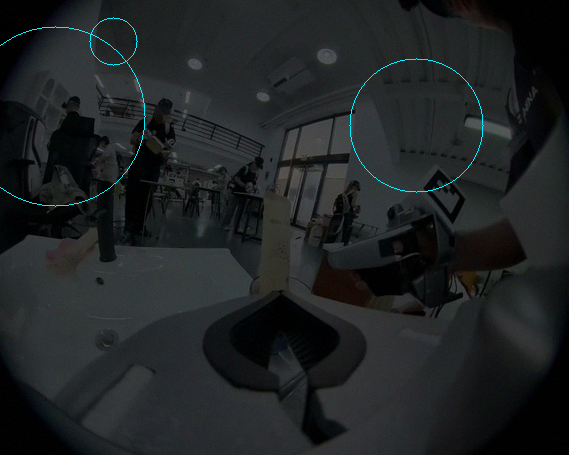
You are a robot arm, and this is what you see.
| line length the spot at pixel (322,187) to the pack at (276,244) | 4.51 m. |
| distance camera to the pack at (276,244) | 0.17 m. |
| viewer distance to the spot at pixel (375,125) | 2.65 m. |
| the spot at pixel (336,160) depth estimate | 3.86 m. |
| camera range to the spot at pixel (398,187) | 2.41 m. |
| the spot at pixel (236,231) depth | 2.35 m. |
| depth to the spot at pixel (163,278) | 0.22 m. |
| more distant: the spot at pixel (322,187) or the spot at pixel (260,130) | The spot at pixel (260,130). |
